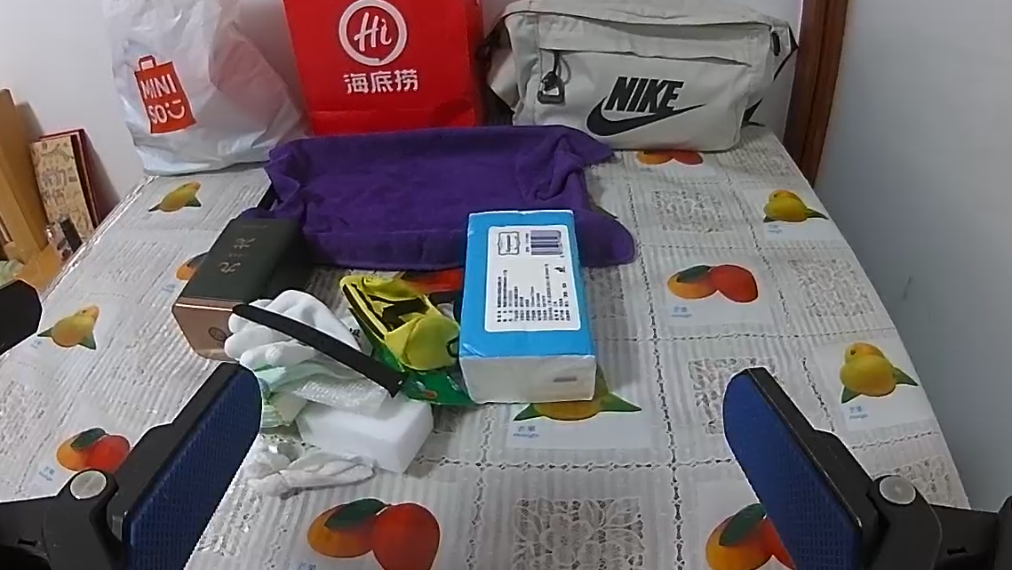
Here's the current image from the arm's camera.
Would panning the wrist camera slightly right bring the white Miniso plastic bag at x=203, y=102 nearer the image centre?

No.

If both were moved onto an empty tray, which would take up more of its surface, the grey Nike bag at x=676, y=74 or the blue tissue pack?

The grey Nike bag.

